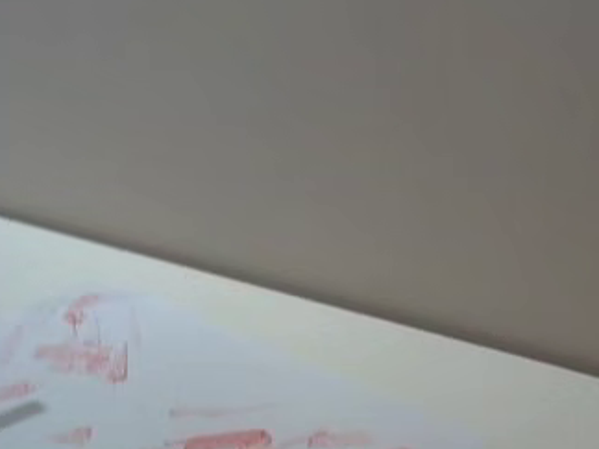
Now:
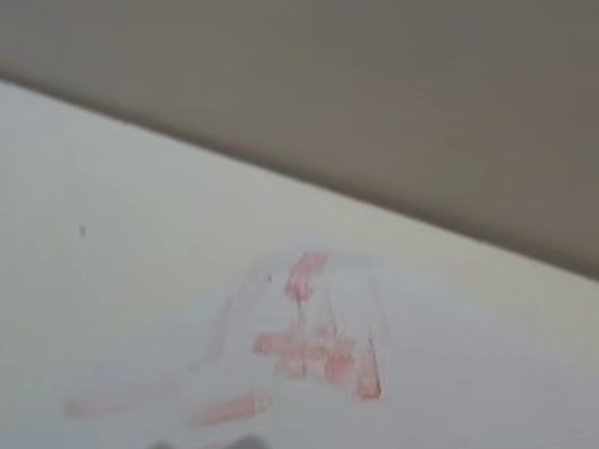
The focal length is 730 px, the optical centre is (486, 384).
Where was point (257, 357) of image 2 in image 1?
[36, 360]
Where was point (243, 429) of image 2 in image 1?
[17, 403]
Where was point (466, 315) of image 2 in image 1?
[200, 327]
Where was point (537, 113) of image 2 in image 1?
[247, 188]
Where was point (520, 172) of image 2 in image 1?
[245, 230]
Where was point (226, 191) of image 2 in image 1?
[29, 256]
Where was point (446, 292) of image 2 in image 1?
[188, 314]
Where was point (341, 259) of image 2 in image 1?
[112, 297]
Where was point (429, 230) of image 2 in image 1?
[185, 276]
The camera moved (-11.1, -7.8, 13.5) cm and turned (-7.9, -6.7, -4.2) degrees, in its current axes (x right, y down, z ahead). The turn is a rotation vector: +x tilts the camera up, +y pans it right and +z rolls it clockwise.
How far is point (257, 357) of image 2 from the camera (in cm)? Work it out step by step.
Match in image 1: (36, 360)
Lens distortion: too large to triangulate
Estimated depth ~ 29.9 cm
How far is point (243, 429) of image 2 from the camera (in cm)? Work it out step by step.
Match in image 1: (17, 403)
Lens distortion: too large to triangulate
Estimated depth ~ 27.4 cm
